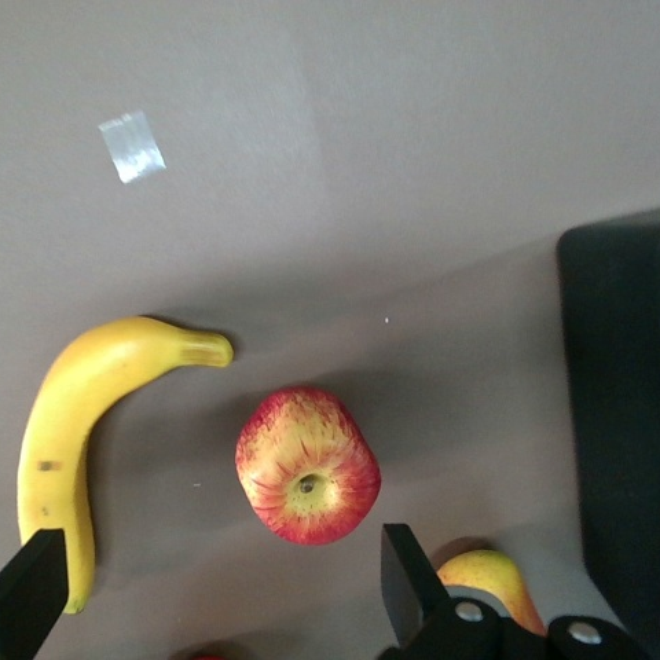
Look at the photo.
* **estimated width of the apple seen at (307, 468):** 6.2 cm.
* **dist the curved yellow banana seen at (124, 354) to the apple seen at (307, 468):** 10.4 cm.
